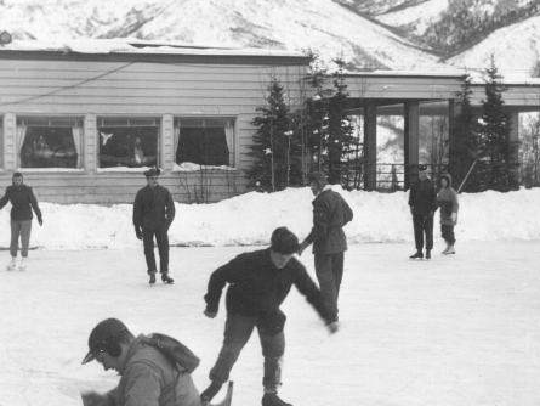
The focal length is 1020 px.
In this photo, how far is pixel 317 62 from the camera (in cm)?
3221

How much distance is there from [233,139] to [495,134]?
8413 mm

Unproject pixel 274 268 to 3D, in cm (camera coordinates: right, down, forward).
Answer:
(3, 46, 722)

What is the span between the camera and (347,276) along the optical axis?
1621 centimetres

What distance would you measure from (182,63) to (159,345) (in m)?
22.8

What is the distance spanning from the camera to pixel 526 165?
43.7 metres

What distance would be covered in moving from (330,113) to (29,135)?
810cm

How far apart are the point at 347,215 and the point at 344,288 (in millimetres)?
3861

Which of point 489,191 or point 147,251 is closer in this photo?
point 147,251

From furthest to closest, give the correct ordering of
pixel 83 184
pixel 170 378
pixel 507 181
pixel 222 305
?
1. pixel 507 181
2. pixel 83 184
3. pixel 222 305
4. pixel 170 378

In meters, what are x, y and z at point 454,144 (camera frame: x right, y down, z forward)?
(5.51, -1.76, 30.47)

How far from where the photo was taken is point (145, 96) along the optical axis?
87.4 feet

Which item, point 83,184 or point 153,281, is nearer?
point 153,281

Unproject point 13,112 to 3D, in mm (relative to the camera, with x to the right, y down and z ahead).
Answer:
(-6535, -2308, 25825)

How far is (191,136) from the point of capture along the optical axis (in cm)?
2700

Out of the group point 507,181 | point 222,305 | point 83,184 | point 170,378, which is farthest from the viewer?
point 507,181

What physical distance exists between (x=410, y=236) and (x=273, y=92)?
552 centimetres

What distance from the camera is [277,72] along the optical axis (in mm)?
27644

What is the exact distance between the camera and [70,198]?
2582 centimetres

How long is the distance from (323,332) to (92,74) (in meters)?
16.6

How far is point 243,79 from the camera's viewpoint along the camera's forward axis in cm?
2735

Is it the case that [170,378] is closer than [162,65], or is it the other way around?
[170,378]

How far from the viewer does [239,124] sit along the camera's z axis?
1072 inches
